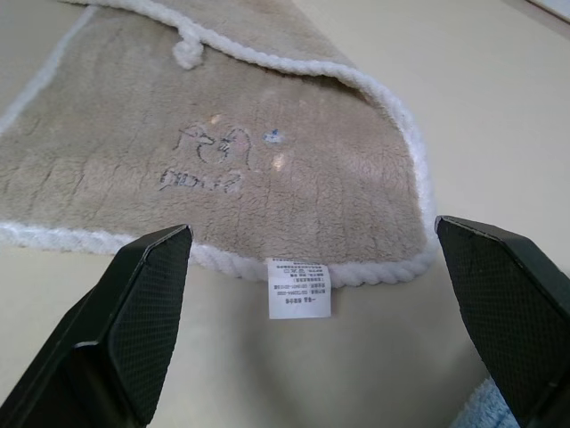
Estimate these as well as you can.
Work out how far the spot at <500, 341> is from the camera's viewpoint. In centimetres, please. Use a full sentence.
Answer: The range from the camera to the spot at <500, 341> is 7.3 centimetres.
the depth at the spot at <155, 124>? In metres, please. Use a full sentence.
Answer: In camera coordinates, the spot at <155, 124> has a depth of 0.183 metres.
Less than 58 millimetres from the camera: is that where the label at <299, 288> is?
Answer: nope
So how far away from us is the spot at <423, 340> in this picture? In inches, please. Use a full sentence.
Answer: The distance from the camera to the spot at <423, 340> is 5.3 inches.
